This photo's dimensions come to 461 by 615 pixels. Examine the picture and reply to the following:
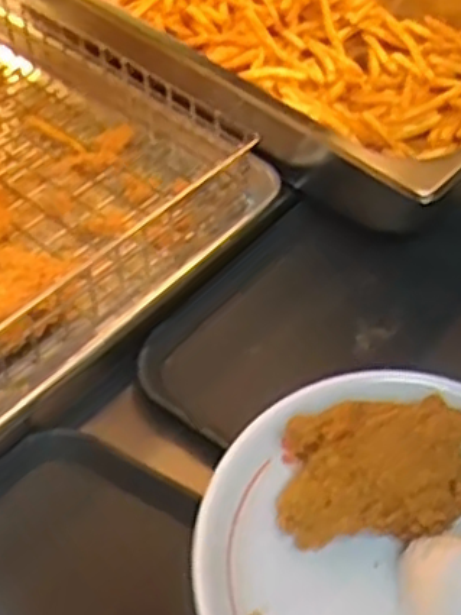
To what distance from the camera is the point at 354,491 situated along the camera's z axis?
1.541 feet

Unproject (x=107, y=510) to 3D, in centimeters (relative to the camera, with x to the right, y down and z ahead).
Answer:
(-7.6, 12.6, 57.7)

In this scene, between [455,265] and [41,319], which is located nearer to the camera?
[41,319]

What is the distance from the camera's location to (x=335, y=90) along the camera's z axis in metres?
0.726

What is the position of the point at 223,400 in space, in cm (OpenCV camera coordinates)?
(-0.4, 6.5, 63.8)

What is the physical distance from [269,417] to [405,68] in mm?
403

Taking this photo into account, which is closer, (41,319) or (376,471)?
(376,471)

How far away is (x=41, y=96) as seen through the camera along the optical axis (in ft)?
2.508

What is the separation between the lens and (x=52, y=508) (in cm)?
58.1

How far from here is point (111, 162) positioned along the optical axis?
0.706 m

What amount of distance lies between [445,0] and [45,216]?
0.453 m

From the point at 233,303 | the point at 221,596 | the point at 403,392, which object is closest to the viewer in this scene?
the point at 221,596

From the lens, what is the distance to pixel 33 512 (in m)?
0.581

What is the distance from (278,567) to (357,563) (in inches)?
1.73

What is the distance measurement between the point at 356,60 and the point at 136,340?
1.173 ft

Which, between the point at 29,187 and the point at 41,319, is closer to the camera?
the point at 41,319

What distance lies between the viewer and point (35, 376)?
58.7 cm

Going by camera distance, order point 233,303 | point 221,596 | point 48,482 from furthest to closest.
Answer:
point 233,303 > point 48,482 > point 221,596

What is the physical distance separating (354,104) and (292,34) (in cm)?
11.1

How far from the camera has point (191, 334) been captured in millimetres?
642

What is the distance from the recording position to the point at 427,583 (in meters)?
0.446

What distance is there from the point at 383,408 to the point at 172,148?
318mm

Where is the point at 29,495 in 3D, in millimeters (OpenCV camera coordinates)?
(-125, 117, 582)
